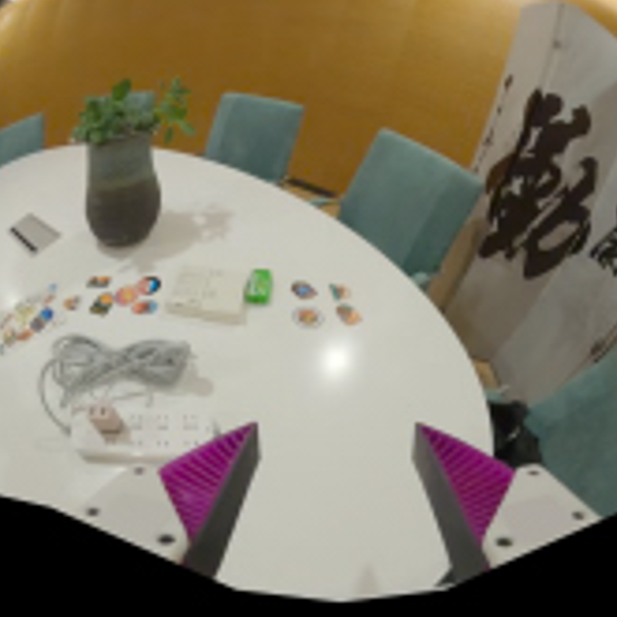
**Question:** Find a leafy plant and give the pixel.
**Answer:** (x=117, y=117)

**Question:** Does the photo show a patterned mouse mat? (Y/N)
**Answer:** N

